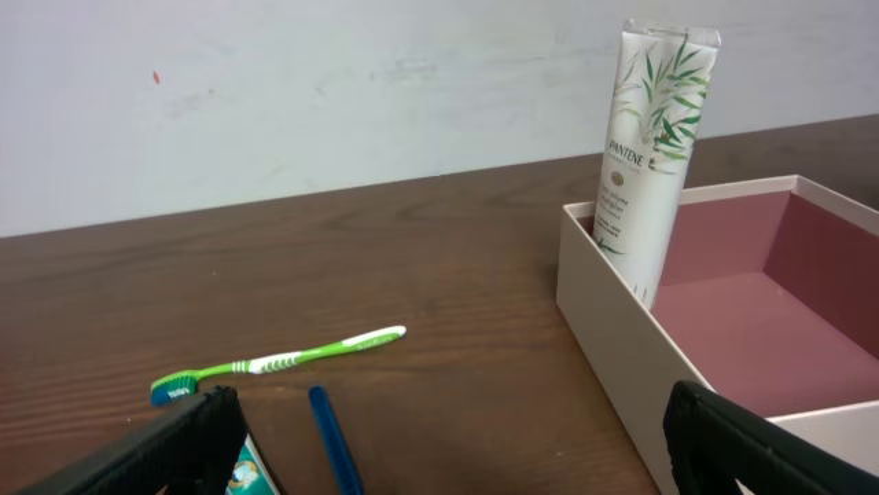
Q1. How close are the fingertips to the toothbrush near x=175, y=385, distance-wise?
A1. ~29.7 centimeters

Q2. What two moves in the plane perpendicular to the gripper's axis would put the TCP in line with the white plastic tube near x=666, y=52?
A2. 11.6 centimeters right, then 6.2 centimeters up

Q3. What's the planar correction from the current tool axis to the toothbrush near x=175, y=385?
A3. 19.0 centimeters left, then 15.3 centimeters down

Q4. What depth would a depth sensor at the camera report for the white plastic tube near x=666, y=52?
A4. ~22.8 centimeters

